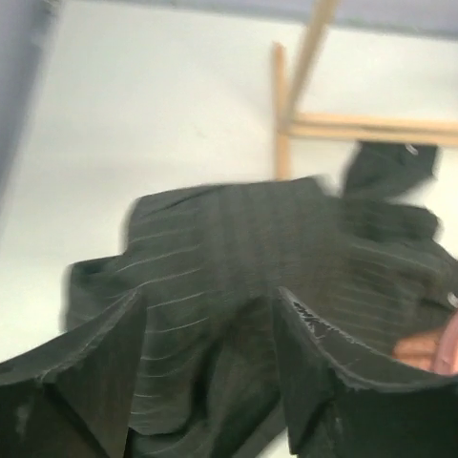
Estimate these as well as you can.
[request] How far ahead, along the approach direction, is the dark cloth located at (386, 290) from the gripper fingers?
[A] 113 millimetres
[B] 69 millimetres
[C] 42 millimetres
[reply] A
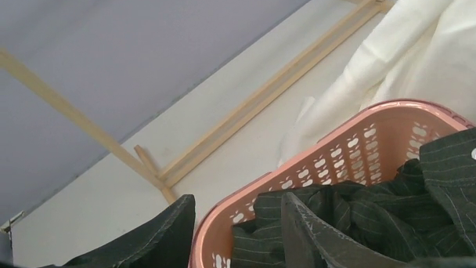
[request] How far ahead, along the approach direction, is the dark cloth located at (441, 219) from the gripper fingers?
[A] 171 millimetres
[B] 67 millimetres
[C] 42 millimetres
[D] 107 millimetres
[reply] B
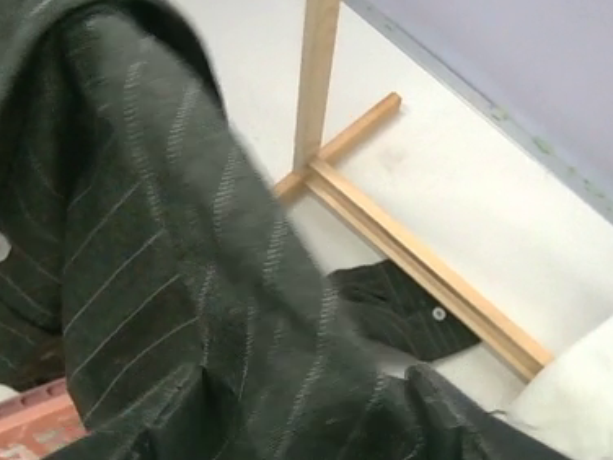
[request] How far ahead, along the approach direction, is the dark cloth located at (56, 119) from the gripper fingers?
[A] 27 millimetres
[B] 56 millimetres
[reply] B
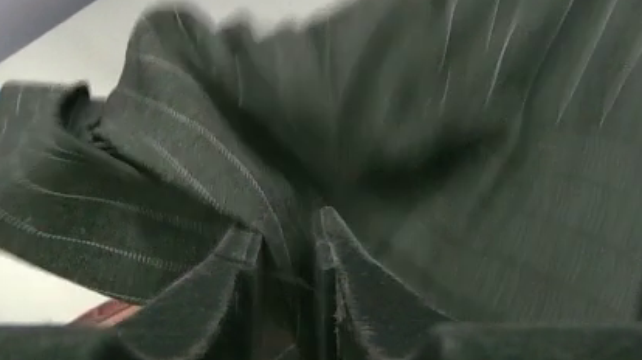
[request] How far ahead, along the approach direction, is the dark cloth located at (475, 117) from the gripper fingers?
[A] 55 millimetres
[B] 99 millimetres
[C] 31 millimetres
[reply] A
